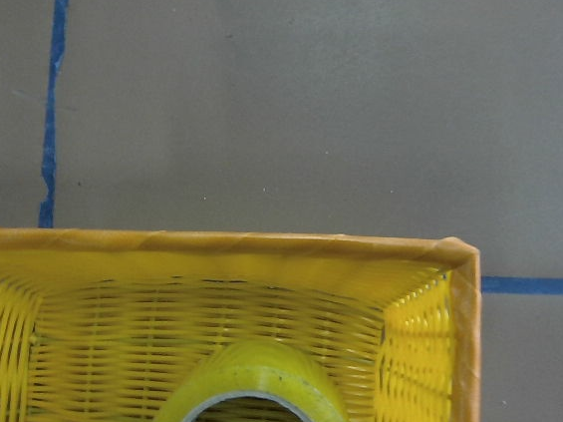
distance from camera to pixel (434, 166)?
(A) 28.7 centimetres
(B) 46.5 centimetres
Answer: A
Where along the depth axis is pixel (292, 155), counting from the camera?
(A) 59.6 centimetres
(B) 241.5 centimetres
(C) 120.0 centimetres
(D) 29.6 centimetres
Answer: D
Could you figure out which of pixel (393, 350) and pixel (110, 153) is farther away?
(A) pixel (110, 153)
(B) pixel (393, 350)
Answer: A
